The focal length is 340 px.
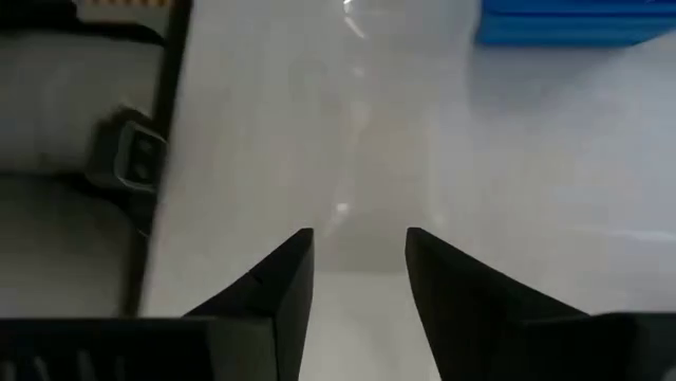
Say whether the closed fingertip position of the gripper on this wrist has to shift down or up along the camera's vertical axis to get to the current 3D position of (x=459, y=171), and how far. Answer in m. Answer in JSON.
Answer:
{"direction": "up", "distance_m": 0.031}

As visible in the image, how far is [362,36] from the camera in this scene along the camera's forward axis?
285mm

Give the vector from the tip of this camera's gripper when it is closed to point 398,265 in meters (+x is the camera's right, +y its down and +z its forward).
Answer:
(0.036, 0.039, 0.151)

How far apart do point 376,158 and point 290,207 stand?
7.8 cm

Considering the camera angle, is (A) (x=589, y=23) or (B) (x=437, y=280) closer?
(B) (x=437, y=280)

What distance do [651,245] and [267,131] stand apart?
303 millimetres

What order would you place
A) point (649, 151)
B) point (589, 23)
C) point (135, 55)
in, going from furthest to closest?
point (135, 55), point (649, 151), point (589, 23)

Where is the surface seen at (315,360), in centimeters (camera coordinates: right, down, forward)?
(-1.6, 12.8, 25.5)

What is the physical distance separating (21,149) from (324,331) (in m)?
0.302

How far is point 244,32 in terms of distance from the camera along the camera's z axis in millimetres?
291

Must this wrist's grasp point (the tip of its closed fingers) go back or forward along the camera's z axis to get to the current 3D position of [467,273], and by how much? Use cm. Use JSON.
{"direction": "back", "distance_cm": 3.5}

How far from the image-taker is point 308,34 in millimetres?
288

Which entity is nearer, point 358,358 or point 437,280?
point 437,280

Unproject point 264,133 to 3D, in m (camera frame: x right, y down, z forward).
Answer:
(-0.058, -0.044, 0.279)

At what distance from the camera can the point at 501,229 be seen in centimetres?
25.9

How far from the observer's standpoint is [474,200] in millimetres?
263

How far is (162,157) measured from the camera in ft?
0.903

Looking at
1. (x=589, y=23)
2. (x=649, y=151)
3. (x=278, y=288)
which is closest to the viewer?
(x=278, y=288)

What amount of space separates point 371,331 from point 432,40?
235mm

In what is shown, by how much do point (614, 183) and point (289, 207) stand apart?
0.249 meters

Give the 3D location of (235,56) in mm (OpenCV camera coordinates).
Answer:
(-86, -111, 289)

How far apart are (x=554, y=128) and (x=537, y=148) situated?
2.1cm

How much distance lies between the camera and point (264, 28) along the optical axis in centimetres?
29.1

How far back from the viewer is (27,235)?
11.23 inches

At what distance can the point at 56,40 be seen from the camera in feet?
1.003

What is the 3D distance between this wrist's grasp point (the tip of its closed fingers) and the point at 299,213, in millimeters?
166

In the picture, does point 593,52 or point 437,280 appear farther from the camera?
point 593,52
